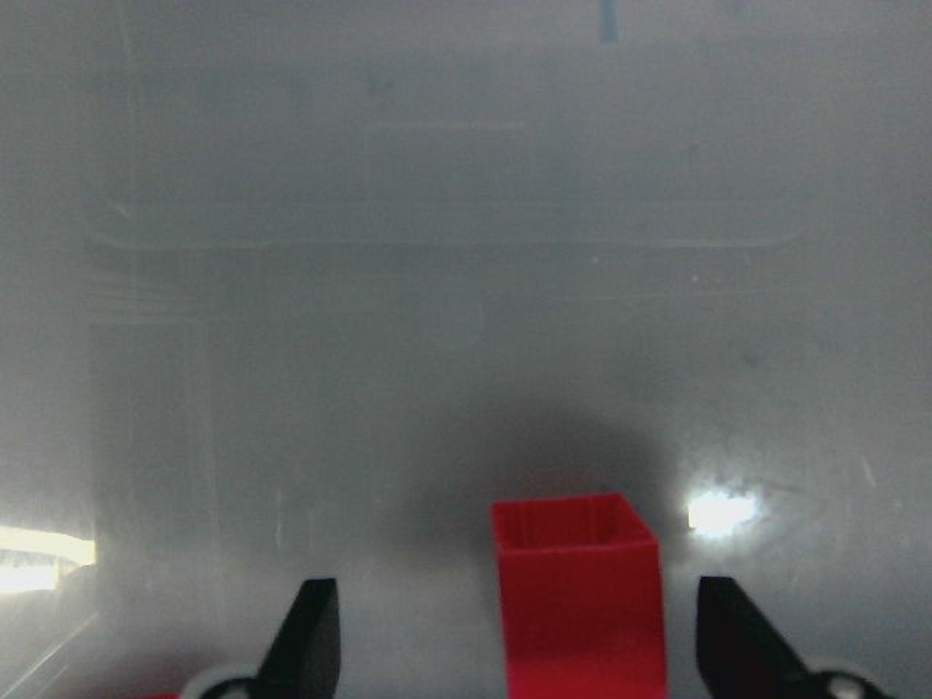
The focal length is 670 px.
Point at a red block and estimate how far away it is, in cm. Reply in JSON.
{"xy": [577, 557], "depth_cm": 13.0}
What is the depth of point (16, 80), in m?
0.16
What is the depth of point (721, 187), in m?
0.17
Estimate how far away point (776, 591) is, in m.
0.17
